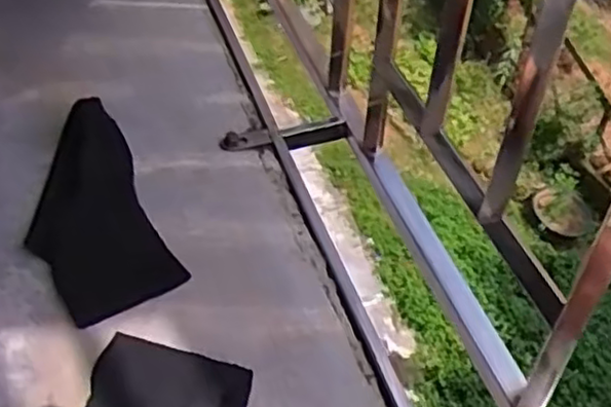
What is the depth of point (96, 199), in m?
0.59
